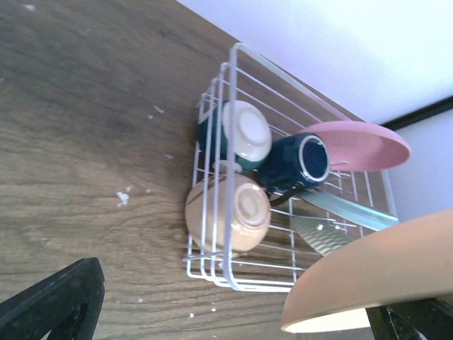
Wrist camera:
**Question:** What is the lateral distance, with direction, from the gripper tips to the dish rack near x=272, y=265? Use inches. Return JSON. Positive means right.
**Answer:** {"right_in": 2.6}

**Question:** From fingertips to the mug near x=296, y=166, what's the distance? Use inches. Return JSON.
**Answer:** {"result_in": 12.5}

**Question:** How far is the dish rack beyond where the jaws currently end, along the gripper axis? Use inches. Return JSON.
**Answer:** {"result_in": 10.0}

